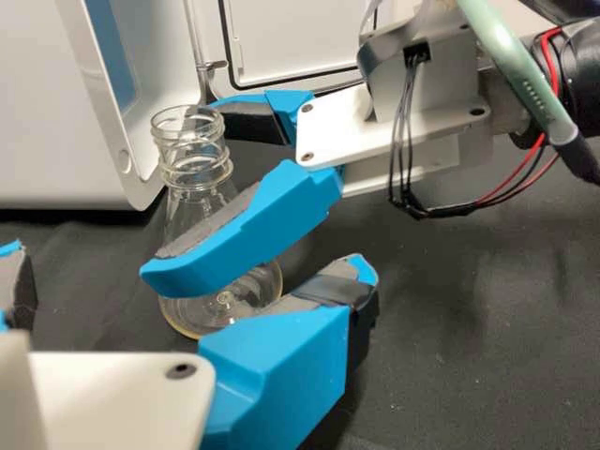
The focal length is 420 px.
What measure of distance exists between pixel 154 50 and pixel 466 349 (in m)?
0.458

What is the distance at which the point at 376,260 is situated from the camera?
0.320 m

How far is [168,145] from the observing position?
0.673ft

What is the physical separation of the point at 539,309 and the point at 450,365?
7.9 cm

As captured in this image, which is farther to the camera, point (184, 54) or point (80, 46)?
point (184, 54)

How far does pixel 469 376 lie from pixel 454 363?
0.41 inches

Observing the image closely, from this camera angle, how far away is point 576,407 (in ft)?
0.732

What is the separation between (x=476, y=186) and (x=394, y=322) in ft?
0.618

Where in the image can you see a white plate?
(375, 123)

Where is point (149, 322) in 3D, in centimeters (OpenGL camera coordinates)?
(-9.9, -6.4, -28.1)

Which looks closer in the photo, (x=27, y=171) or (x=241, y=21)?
(x=27, y=171)

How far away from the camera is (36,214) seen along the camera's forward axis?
0.388 meters

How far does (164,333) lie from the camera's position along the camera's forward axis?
27.4cm

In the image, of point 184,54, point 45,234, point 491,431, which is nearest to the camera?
point 491,431

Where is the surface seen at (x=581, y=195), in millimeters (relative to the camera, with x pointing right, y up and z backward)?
(250, 27, -375)

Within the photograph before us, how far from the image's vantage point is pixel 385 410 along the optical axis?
0.227 m

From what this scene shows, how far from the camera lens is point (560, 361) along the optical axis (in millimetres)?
245

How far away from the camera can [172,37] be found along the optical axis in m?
0.489
